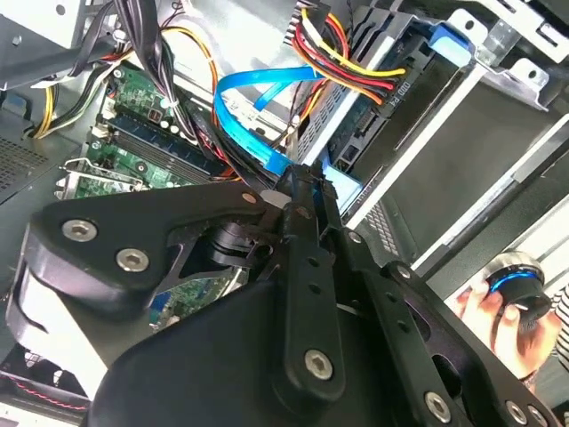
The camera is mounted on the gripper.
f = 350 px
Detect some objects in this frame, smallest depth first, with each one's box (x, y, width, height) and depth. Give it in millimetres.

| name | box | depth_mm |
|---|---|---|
| black cable bundle | [114, 0, 99, 158] | 173 |
| black cable bundle | [68, 2, 45, 75] | 206 |
| black cable bundle | [188, 106, 89, 86] | 256 |
| black RAM module | [107, 112, 120, 72] | 283 |
| black cable bundle | [50, 65, 60, 63] | 297 |
| green motherboard | [75, 67, 162, 262] | 318 |

